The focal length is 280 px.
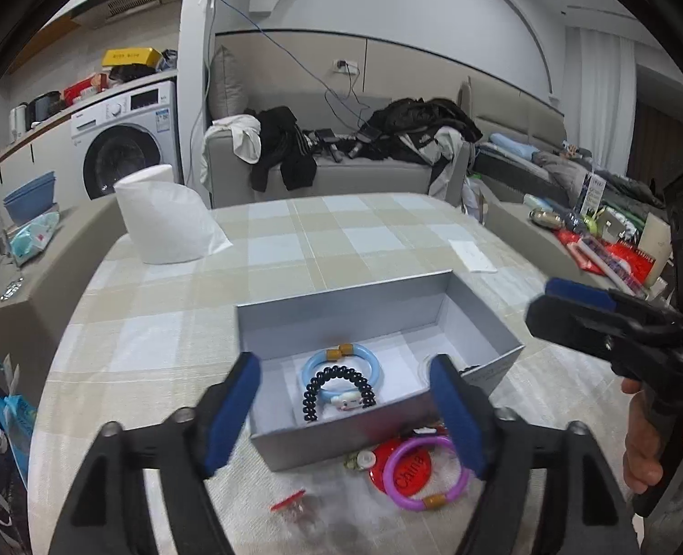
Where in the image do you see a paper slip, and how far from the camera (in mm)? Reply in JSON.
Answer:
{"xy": [472, 256], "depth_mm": 389}

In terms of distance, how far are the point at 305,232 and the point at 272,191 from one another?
0.830 m

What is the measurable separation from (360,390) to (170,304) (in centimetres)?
22.6

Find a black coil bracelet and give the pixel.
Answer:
[316, 388]

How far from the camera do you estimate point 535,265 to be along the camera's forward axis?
15.58 inches

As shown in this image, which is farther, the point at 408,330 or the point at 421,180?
the point at 421,180

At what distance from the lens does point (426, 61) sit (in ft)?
5.215

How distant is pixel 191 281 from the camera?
0.304 metres

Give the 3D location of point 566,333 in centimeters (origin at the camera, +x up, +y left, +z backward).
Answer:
(-2.1, -9.2, -8.5)

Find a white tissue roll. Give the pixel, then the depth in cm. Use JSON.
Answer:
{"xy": [170, 215], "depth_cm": 31.5}

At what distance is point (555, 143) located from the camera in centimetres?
222.2

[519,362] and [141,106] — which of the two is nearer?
[519,362]

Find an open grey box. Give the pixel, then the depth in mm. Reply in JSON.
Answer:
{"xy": [343, 306], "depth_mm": 214}

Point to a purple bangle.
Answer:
(434, 474)

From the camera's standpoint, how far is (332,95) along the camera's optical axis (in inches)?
58.77

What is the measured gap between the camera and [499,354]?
182 millimetres

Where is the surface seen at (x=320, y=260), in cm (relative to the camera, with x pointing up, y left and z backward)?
(2.1, 2.6, -35.4)

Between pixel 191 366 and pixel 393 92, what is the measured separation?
209.8 centimetres

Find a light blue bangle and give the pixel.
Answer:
(373, 363)

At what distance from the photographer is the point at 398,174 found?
1293 mm

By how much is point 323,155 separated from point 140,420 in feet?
4.368

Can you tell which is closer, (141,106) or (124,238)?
(124,238)

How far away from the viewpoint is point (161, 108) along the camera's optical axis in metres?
0.908
